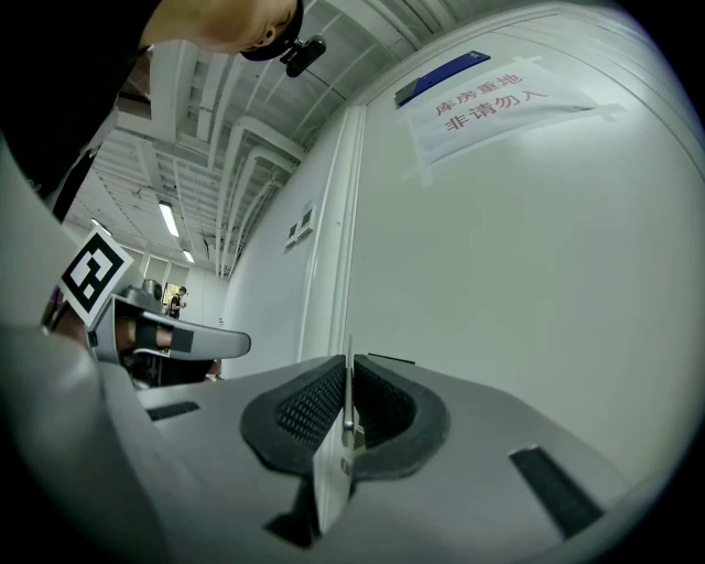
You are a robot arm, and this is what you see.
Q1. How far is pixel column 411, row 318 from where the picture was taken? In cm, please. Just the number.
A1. 18.7

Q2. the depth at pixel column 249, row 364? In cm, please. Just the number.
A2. 66.3

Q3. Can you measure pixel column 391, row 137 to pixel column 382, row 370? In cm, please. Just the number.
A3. 44.5

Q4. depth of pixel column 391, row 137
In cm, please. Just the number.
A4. 31.4

